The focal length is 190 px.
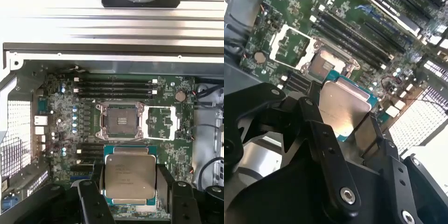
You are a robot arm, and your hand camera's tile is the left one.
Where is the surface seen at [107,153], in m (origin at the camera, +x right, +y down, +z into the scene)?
(-0.003, 0.036, 0.157)

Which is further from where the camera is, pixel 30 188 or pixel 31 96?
pixel 31 96

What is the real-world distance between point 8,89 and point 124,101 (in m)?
0.203

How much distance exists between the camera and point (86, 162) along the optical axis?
0.358m

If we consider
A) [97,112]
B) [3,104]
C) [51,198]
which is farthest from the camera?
[97,112]

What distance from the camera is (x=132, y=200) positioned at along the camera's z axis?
0.508ft

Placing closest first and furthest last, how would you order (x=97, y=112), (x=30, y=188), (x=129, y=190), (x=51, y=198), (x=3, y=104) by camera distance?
(x=51, y=198), (x=129, y=190), (x=3, y=104), (x=30, y=188), (x=97, y=112)

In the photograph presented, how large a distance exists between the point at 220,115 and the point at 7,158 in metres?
0.391

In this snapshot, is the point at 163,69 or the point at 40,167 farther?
the point at 40,167

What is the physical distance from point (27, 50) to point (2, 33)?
231 mm

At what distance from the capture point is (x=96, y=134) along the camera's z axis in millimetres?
364

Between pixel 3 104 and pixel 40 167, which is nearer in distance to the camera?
pixel 3 104

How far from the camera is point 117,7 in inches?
15.05

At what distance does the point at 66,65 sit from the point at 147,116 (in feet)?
0.571

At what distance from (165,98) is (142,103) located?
0.156 feet

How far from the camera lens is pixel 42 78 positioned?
314mm

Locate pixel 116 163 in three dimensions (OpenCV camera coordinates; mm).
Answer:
(4, 43, 154)

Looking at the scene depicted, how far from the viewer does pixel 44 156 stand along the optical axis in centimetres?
35.7

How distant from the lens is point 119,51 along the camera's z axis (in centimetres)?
21.2

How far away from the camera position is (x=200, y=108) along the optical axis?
0.380 m

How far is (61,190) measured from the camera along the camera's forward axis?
0.333ft

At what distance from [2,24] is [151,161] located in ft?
1.341

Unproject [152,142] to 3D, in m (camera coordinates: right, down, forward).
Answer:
(0.082, 0.061, 0.366)
